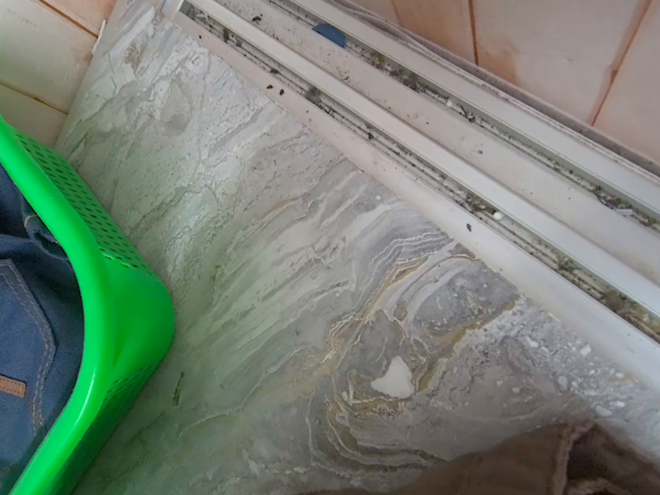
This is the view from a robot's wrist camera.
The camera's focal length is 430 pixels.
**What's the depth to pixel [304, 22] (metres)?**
Around 0.327 metres.

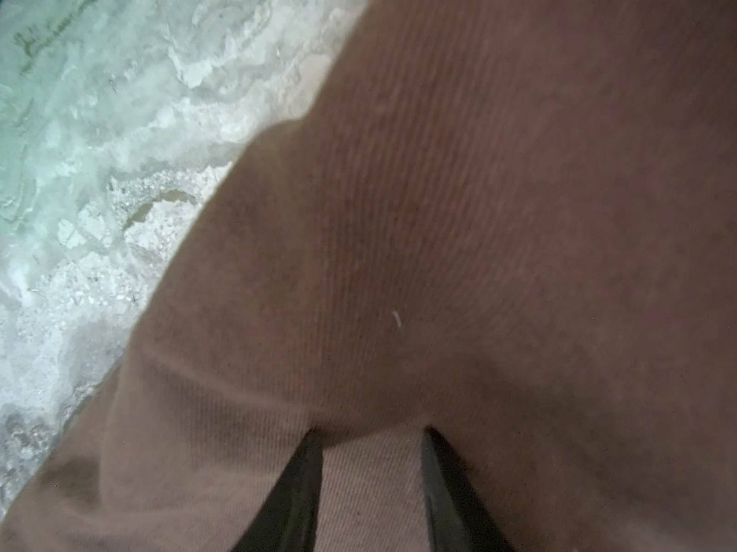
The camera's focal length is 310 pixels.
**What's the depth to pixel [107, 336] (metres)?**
Around 0.138 metres.

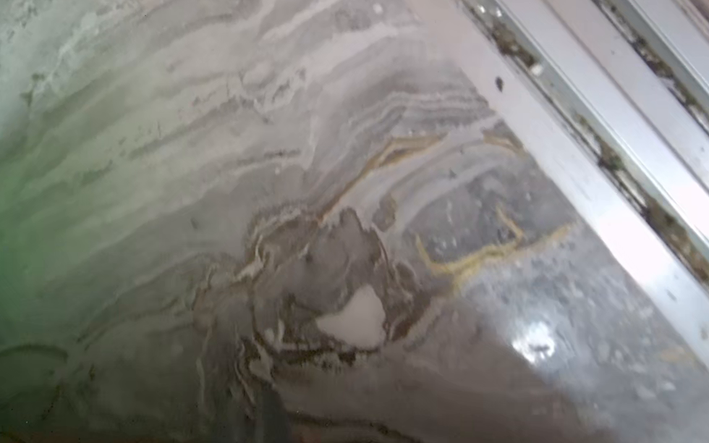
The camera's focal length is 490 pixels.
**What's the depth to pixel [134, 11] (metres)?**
Around 0.131 metres.

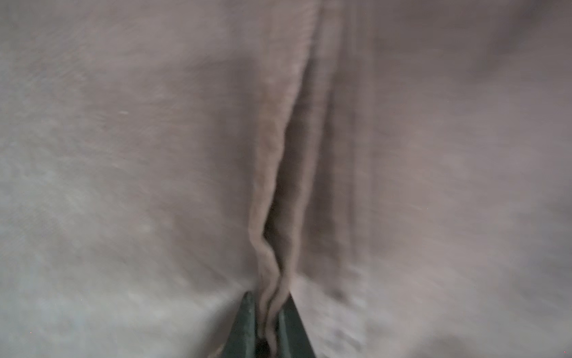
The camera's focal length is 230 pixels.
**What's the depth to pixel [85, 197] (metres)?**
Around 0.080 metres.

